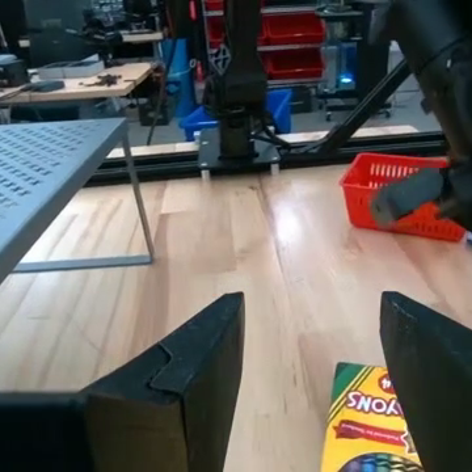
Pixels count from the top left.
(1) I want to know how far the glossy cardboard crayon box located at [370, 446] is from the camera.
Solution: 23.9 cm.
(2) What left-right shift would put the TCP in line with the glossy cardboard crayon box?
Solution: Right: 4.3 cm.
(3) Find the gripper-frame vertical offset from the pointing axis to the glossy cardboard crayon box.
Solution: Down: 13.7 cm.
